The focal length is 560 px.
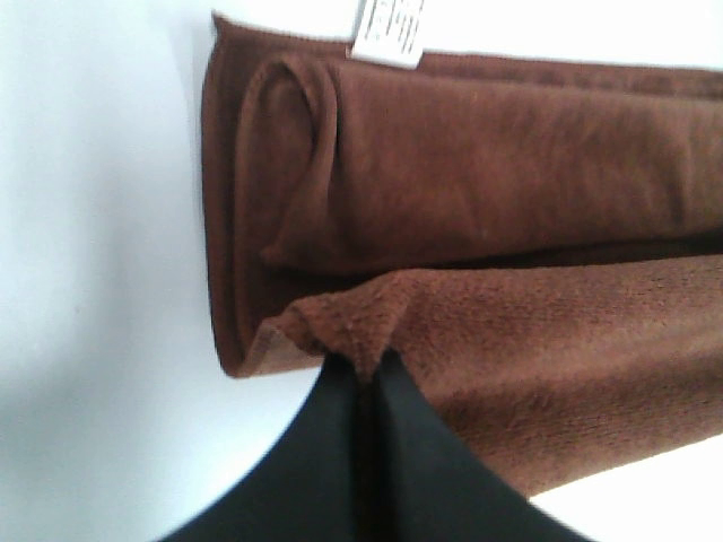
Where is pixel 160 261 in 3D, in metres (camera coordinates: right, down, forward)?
(-0.065, 0.005, 0.184)

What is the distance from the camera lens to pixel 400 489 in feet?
0.230

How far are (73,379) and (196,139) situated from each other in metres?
0.085

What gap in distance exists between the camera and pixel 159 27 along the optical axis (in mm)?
186

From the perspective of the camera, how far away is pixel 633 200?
26.4 cm

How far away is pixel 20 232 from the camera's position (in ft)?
0.549

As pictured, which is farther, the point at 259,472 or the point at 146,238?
the point at 146,238

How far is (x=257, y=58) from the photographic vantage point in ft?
0.653

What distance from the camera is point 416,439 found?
0.271ft

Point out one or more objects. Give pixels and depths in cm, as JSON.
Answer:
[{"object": "small white tag", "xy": [386, 27], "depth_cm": 22.2}]

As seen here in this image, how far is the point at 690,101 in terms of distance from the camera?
0.284 metres

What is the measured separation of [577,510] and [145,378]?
0.198 metres

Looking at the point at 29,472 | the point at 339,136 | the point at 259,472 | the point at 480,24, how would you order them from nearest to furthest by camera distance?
1. the point at 259,472
2. the point at 29,472
3. the point at 339,136
4. the point at 480,24

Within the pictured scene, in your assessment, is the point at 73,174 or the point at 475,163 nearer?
the point at 73,174

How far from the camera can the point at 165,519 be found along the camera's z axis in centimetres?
18.1

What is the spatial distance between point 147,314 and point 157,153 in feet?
0.174

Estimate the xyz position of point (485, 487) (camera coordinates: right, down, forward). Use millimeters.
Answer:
(16, 30, 70)

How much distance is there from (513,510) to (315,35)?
7.27 inches
